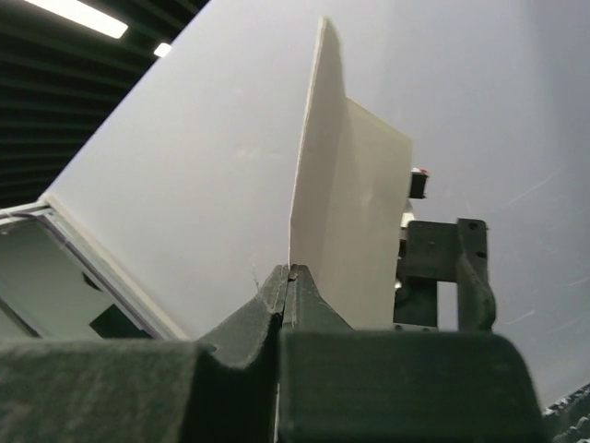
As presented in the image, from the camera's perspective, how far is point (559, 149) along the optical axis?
0.647 metres

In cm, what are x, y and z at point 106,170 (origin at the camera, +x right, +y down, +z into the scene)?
(-37.9, -10.3, 81.8)

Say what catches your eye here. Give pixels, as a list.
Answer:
- sheet (348, 212)

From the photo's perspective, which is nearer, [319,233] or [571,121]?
[319,233]

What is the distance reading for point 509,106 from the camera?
64.9 centimetres

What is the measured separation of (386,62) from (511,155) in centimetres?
26.4

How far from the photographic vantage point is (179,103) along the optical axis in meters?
0.762

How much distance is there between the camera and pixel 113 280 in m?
0.841

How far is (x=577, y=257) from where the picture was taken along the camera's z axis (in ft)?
2.217

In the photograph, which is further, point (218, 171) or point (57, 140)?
point (57, 140)

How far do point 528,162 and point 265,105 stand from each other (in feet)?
1.542

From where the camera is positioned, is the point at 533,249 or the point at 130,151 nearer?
the point at 533,249

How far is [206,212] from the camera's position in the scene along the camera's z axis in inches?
31.38

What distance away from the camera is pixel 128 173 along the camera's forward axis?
2.660 ft

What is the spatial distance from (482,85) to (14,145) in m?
3.246

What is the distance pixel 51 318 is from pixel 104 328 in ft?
8.630

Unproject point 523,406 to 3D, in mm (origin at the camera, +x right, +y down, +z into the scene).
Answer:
(17, 14, 29)

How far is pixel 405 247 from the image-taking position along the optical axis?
324mm
